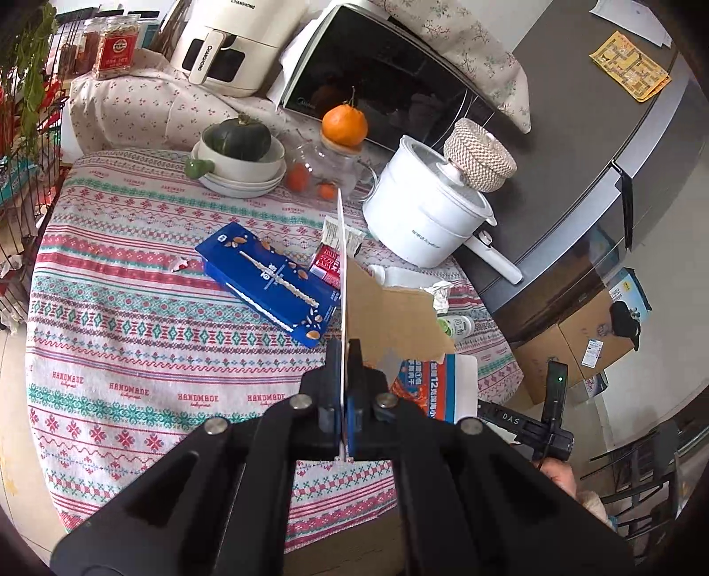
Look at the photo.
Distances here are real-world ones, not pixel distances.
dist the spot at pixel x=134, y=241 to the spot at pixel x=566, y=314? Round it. 148 centimeters
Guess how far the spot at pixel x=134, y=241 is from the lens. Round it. 27 centimeters
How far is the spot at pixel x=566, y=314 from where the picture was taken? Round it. 94 centimeters
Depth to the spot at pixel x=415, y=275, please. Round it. 45 centimeters
